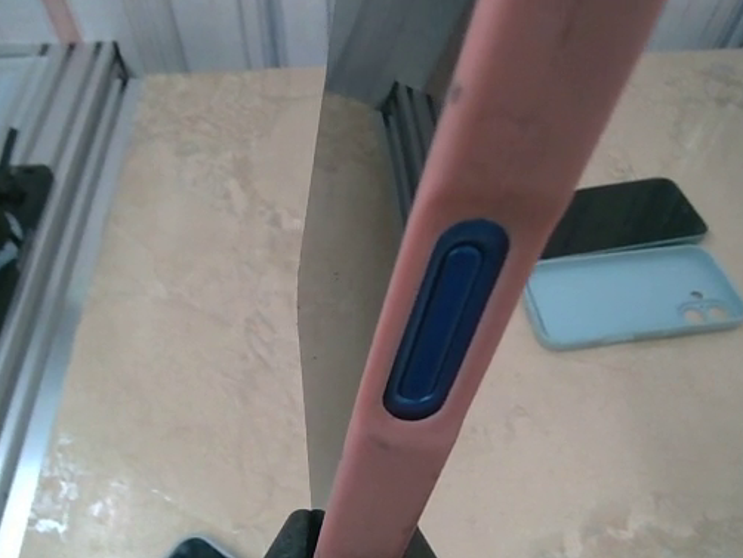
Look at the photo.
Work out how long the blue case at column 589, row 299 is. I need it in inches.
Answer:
6.1
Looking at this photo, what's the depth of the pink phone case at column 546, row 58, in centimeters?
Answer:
4.3
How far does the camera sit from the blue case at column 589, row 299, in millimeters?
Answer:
421
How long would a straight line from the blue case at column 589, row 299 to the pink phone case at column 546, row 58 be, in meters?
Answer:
0.412
